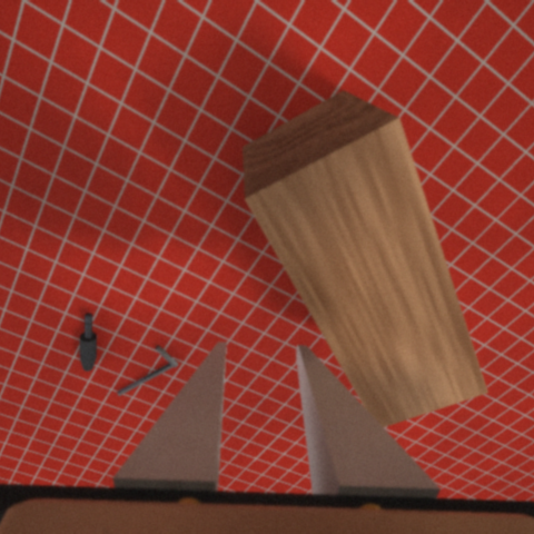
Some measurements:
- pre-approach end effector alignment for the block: 0.03 m right, 0.04 m up
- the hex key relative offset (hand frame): 0.05 m left, 0.06 m down, 0.05 m forward
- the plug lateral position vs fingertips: 0.08 m left
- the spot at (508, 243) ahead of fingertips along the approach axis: 0.05 m
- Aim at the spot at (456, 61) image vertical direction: up
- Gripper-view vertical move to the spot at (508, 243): up
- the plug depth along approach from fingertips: 0.04 m
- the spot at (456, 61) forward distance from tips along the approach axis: 0.05 m
